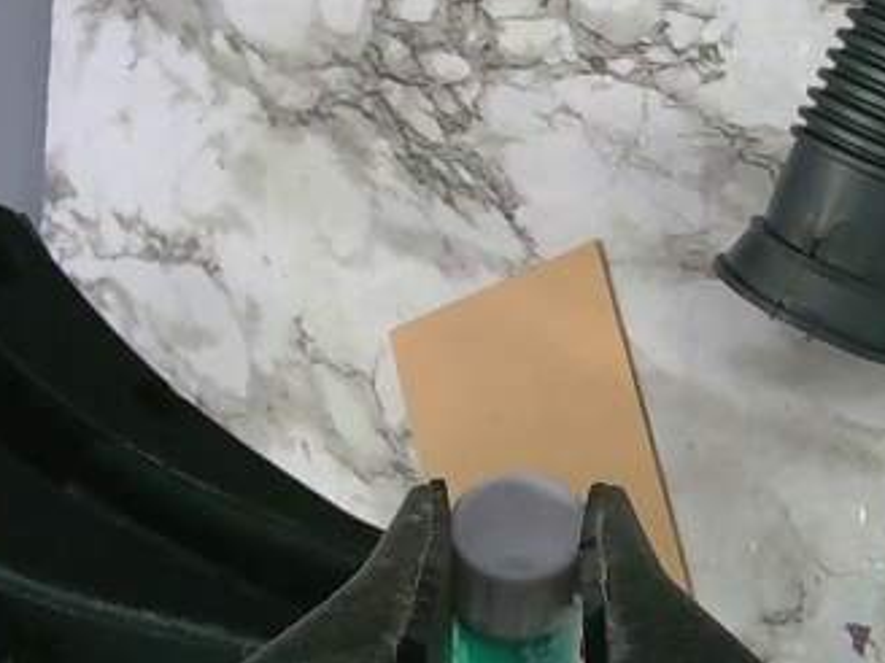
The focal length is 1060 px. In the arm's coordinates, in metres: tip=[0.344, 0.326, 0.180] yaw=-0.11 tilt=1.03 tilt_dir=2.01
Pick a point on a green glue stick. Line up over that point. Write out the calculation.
Green glue stick: pixel (519, 524)
Spot straight below the gripper: (536, 509)
Gap right in the image ≈ 0.003 m
Gap up in the image ≈ -0.001 m
Image right, in the arm's axes = (cos(yaw), sin(yaw)) = (cos(-0.11), sin(-0.11)) = (0.994, -0.110)
Image up, in the arm's axes = (-sin(yaw), cos(yaw)) = (0.110, 0.994)
Move = gap right · image right + gap up · image up = 0.003 · (0.994, -0.110) + (-0.001) · (0.110, 0.994) = (0.003, -0.001) m
Goal = tip + move = (0.344, 0.326) + (0.003, -0.001) = (0.347, 0.325) m
Distance to move = √(0.003² + (-0.001)²) = 0.003 m
Already lined up (within 0.02 m)? 0.003 < 0.02, so yes
